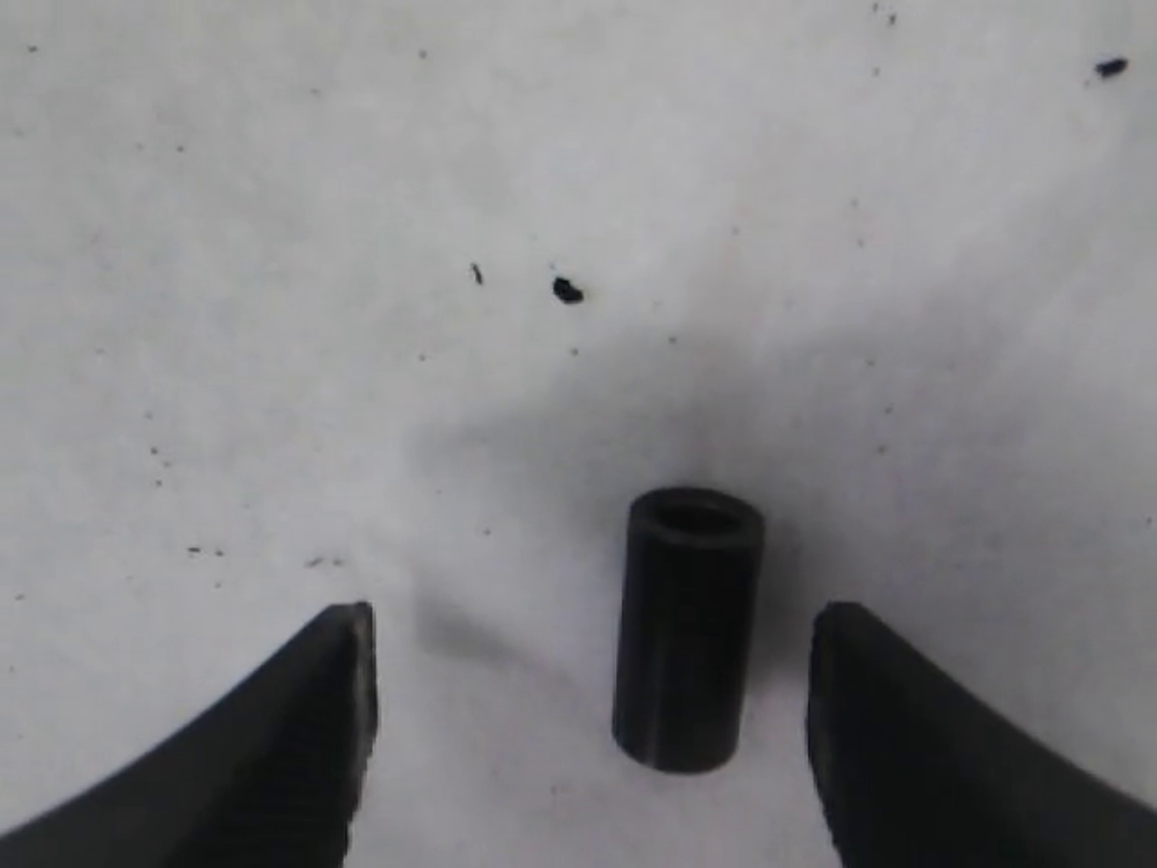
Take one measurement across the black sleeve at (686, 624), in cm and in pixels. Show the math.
Physical size: about 3.9 cm
Edges: (671, 773), (700, 488)
Apparent size = sqrt((700 - 671)^2 + (773 - 488)^2) = 286 px
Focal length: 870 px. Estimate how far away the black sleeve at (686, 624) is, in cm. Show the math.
Distance = focal length * physical size / apparent size = 870 * 3.9 / 286 = 11.9 cm
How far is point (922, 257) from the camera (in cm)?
11.5
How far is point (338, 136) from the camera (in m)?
0.119
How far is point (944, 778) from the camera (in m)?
0.074
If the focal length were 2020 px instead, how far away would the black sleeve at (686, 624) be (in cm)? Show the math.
Distance = focal length * physical size / apparent size = 2020 * 3.9 / 286 = 27.5 cm
